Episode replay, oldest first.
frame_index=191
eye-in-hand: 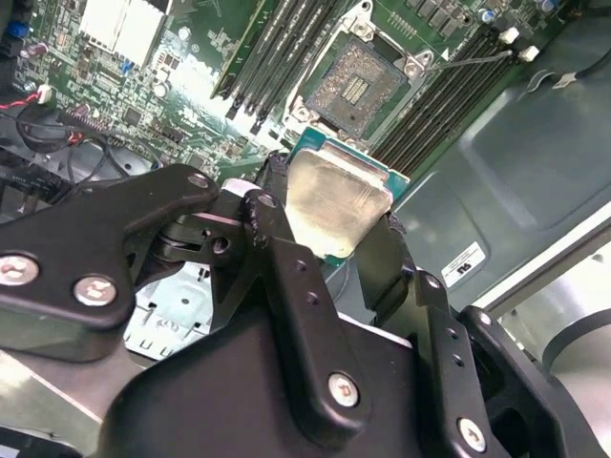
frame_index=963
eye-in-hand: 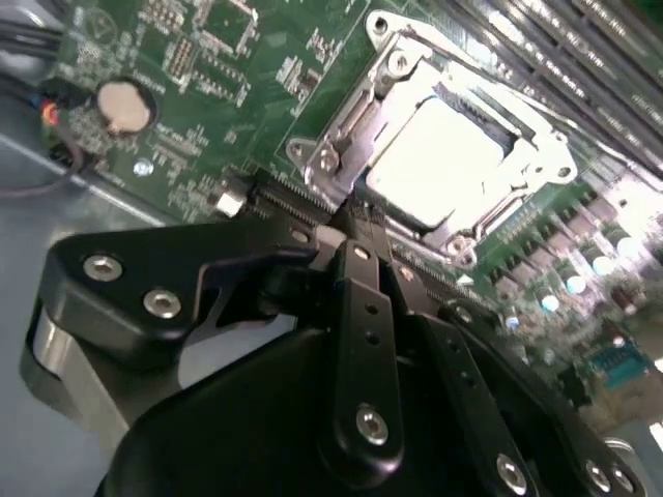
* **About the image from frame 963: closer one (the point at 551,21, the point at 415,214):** point at 551,21
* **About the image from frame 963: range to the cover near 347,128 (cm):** 16
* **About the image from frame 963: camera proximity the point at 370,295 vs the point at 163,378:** point at 163,378
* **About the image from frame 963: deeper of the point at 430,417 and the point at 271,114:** point at 271,114
